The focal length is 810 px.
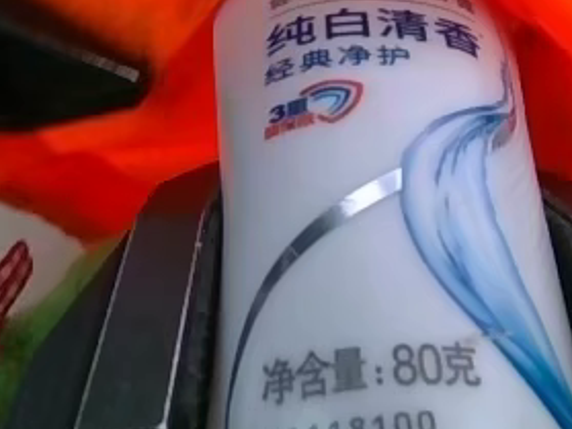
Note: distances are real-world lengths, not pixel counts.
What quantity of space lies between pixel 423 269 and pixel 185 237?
0.023 m

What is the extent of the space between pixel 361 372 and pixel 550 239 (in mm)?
26

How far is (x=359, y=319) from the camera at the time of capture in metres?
0.061

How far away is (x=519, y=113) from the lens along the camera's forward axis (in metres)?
0.080

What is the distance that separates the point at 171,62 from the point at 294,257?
0.049 meters

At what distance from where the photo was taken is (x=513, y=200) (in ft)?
0.230

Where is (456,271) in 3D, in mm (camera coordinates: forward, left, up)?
(63, -13, -4)

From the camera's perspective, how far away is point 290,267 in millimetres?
65

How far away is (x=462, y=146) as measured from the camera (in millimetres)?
70

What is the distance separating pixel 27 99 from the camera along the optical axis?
0.343 ft

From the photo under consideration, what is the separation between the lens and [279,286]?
6.5 centimetres

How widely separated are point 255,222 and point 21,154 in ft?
0.202

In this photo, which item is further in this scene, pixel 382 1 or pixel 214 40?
pixel 214 40

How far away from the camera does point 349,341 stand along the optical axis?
0.197 feet

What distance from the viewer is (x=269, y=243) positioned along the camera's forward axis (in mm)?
67

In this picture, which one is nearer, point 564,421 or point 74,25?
point 564,421

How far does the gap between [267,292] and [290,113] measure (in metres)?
0.017

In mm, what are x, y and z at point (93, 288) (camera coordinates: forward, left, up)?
(69, 16, -6)

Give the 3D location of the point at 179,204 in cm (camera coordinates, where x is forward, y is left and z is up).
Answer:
(8.0, 1.0, 0.1)

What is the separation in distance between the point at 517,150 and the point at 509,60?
0.042ft
